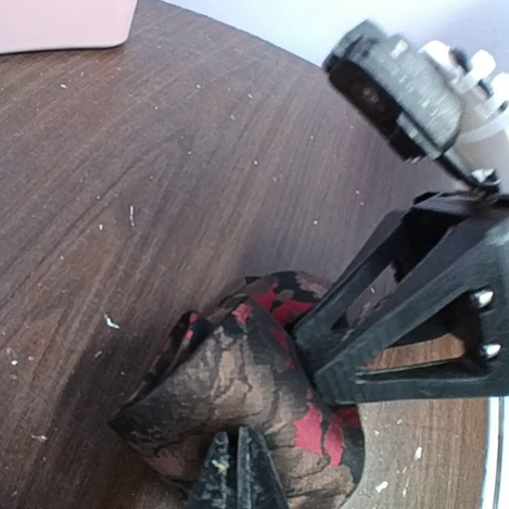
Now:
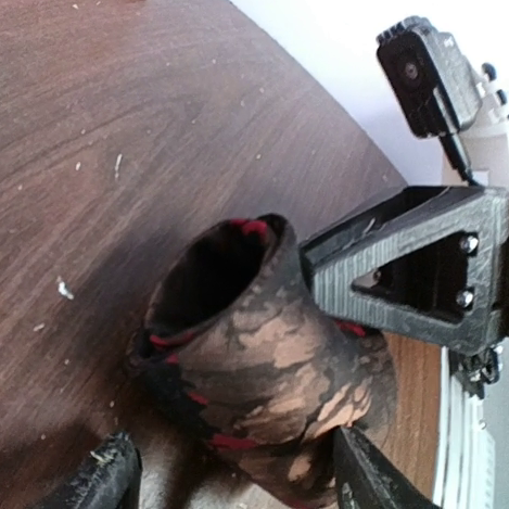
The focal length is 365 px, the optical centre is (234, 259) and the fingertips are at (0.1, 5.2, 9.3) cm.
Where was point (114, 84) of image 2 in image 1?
[113, 145]
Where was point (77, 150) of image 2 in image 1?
[97, 214]
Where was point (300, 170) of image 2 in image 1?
[299, 161]
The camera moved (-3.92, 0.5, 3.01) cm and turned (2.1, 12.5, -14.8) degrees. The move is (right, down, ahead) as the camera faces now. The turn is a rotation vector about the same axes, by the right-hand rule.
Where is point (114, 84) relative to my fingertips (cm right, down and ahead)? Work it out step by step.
Same point in image 1: (113, 145)
Lens distortion: too large to triangulate
Depth: about 17.5 cm
Right of the camera: about -6.5 cm
Down from the camera: about -9.5 cm
Offset = (right, down, depth) - fingertips = (-6.5, -9.5, 17.5) - (0.1, 5.2, 9.3) = (-6.6, -14.7, 8.2) cm
Between the fingers? no
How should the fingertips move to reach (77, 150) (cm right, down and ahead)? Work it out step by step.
Same point in image 1: (97, 214)
Lens distortion: too large to triangulate
Depth: about 14.2 cm
Right of the camera: about -6.7 cm
Down from the camera: about -4.7 cm
Offset = (right, down, depth) - fingertips = (-6.7, -4.7, 14.2) - (0.1, 5.2, 9.3) = (-6.8, -9.9, 4.9) cm
Between the fingers? no
